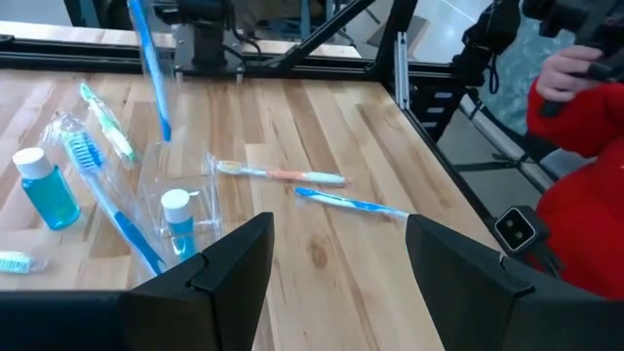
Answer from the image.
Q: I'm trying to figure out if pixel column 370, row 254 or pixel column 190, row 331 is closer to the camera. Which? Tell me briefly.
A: Pixel column 190, row 331 is closest.
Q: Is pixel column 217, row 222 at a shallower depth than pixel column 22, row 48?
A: Yes
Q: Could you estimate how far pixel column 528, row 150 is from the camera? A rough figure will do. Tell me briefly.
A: 214 cm or so.
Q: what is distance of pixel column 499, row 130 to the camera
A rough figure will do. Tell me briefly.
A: 234 cm or so.
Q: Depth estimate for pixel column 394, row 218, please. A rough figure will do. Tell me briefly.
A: Looks like 42 cm.
